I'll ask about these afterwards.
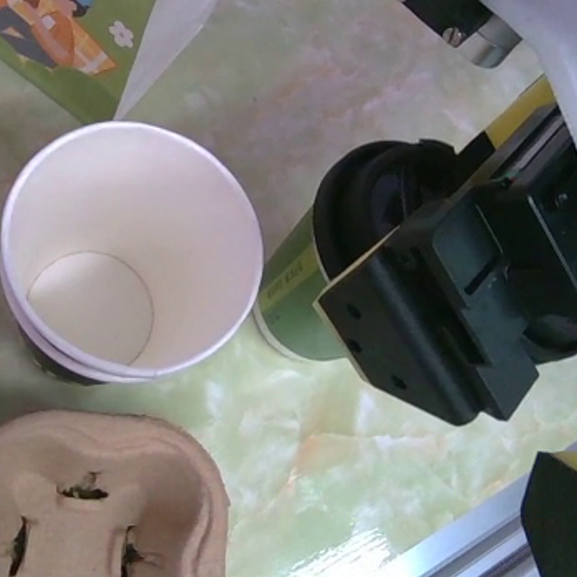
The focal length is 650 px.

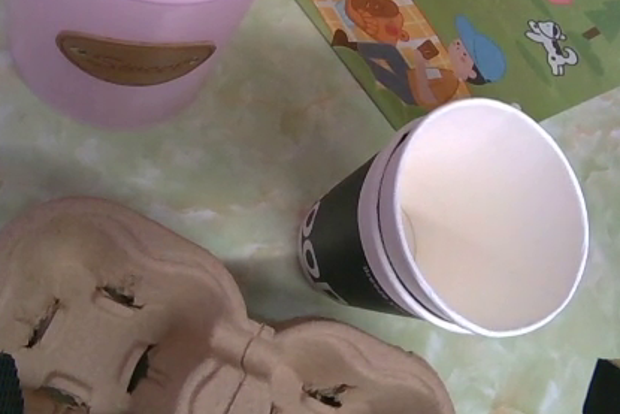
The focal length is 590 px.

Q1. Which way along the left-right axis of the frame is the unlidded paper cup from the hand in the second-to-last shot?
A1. left

